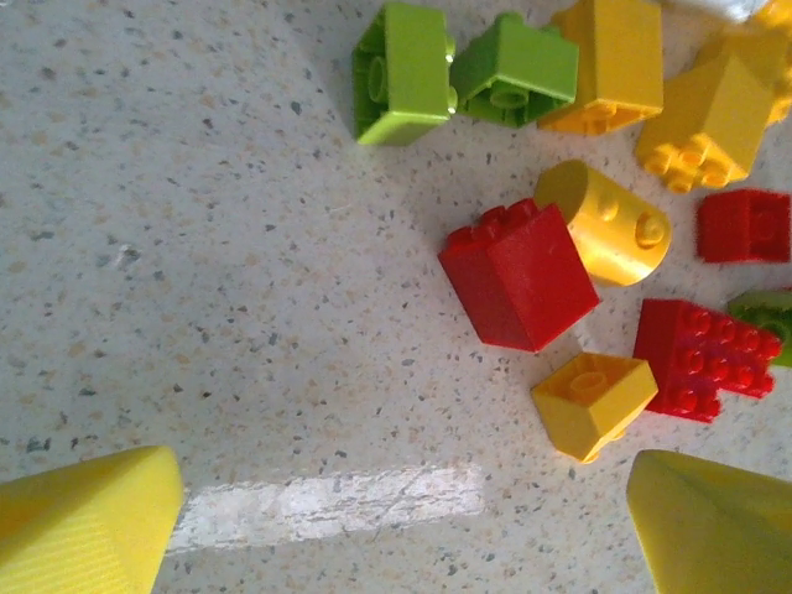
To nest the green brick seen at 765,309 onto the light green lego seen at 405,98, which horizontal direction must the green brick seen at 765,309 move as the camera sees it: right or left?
Left.

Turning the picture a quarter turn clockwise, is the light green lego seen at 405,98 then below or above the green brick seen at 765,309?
Above.

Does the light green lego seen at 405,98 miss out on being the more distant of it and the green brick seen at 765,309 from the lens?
Yes.

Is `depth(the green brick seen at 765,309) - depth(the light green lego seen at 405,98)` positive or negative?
Positive.

